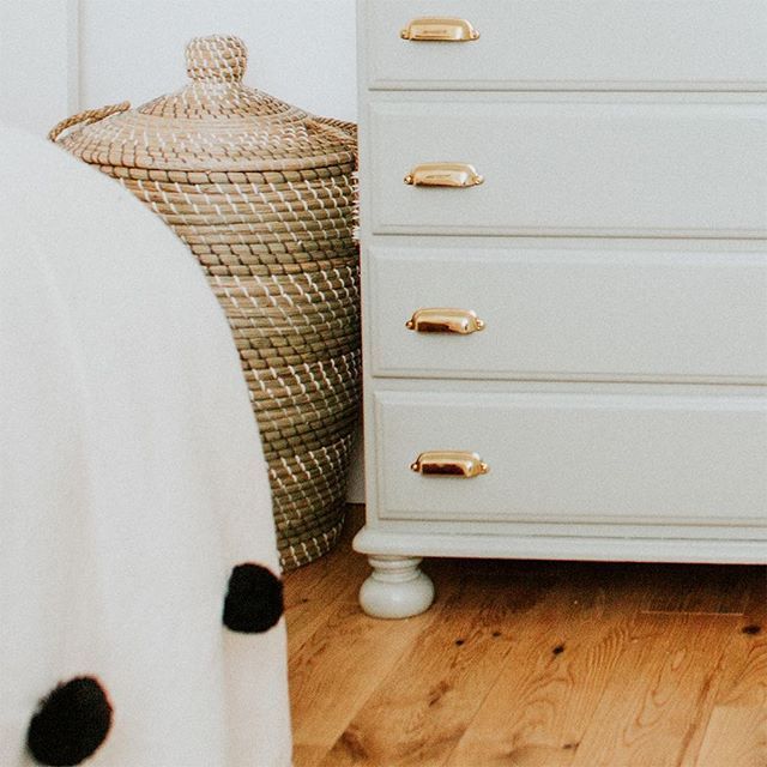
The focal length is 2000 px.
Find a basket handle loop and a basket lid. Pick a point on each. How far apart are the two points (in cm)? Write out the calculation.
Basket handle loop: at (86, 118), depth ~ 260.1 cm
Basket lid: at (211, 124), depth ~ 247.4 cm
Difference in the image plane ~ 17.4 cm
Depth difference = 260.1 - 247.4 = 12.7 cm
Total distance = sqrt(difference in the image plane**2 + depth difference**2) = sqrt(17.4**2 + 12.7**2) = 21.5 cm
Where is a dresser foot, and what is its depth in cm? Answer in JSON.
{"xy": [396, 587], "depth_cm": 241.9}
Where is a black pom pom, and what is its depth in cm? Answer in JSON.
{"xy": [70, 723], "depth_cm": 153.0}
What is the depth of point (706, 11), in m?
2.23
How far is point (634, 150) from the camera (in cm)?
226.6
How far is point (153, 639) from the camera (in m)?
1.57
